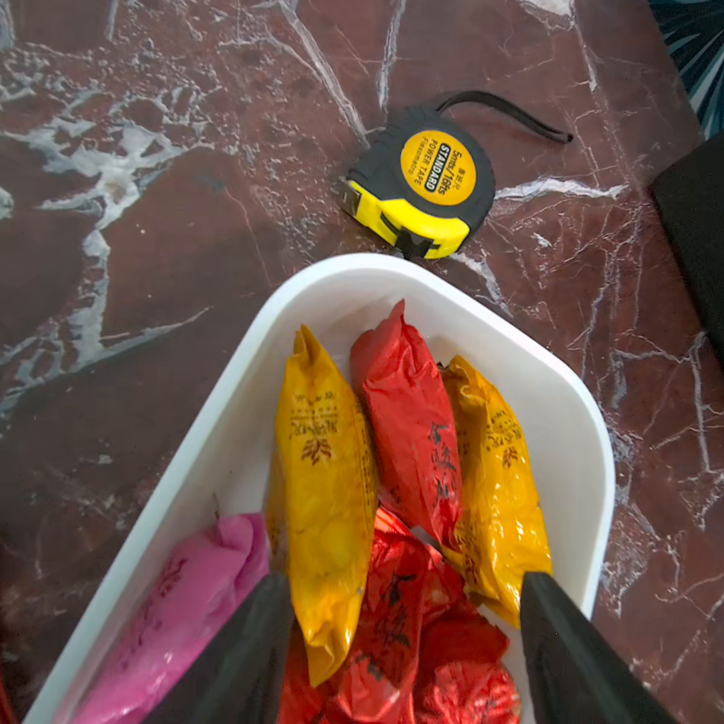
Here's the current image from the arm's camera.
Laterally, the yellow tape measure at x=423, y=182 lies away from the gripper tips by 1.0 cm to the right.
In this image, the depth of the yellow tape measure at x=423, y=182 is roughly 20.7 cm.
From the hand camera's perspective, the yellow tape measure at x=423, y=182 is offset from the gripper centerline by 7.1 cm up.
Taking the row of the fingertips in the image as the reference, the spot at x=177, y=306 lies above it.
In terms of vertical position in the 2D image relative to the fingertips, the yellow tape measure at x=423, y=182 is further up.
